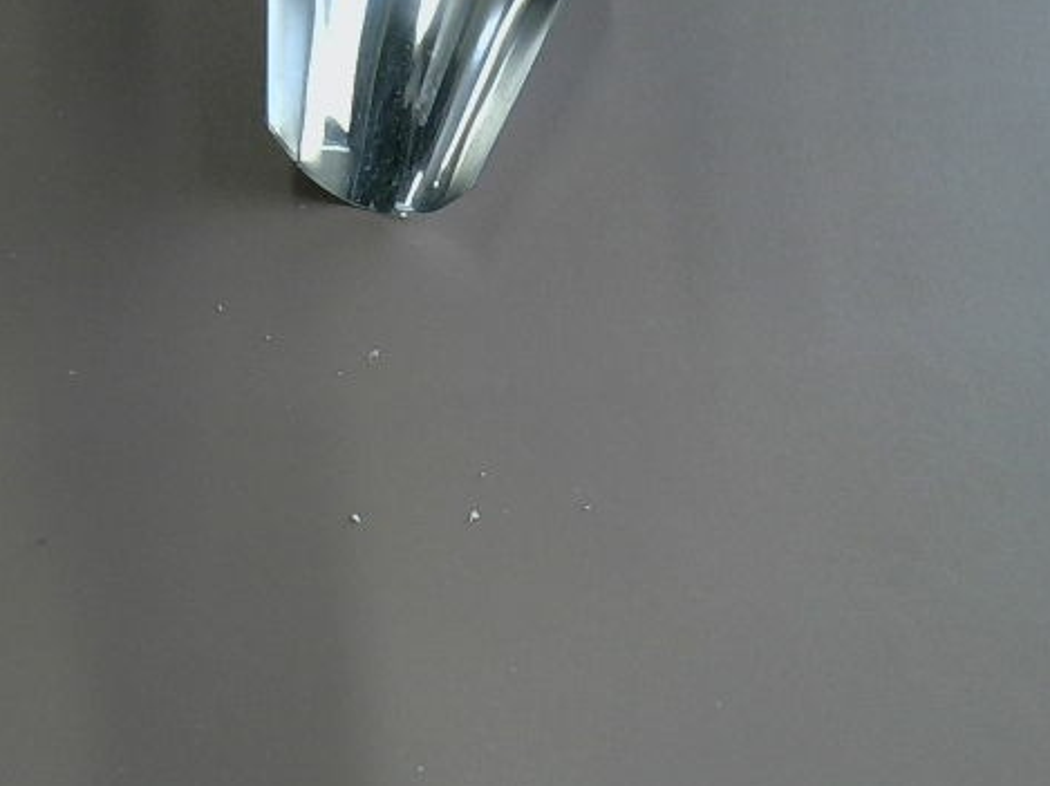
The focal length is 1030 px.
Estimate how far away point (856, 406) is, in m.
0.342
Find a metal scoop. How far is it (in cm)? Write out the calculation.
Location: (413, 10)
Opposite edges: (269, 59), (533, 59)
Apparent size = 533 − 269 = 264 px
Real size ≈ 8.3 cm
Depth = focal length × real size ÷ apparent size = 1030 × 8.3 ÷ 264 = 32.4 cm
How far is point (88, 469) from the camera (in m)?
0.348
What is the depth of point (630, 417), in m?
0.344
